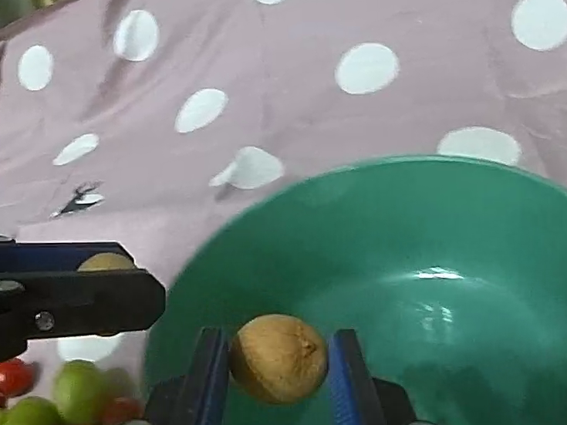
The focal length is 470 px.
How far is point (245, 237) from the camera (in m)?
0.245
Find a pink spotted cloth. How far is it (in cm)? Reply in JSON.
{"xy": [487, 15], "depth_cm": 43.7}
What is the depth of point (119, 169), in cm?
52.0
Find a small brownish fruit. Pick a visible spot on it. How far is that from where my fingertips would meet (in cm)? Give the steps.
Where the fingertips would meet: at (286, 354), depth ≈ 12.9 cm
Small brownish fruit: at (278, 355), depth ≈ 11.6 cm
Forward = object depth − fingertip depth = 11.6 − 12.9 = -1.3 cm
Right of the fingertips ≈ -0.2 cm
Down from the fingertips ≈ -0.3 cm
Distance = √(forward² + right² + down²) = √((-1.3)² + (-0.2)² + (-0.3)²) = 1.3 cm
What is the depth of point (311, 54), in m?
0.524
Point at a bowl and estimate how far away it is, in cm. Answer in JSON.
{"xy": [483, 290], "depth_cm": 24.3}
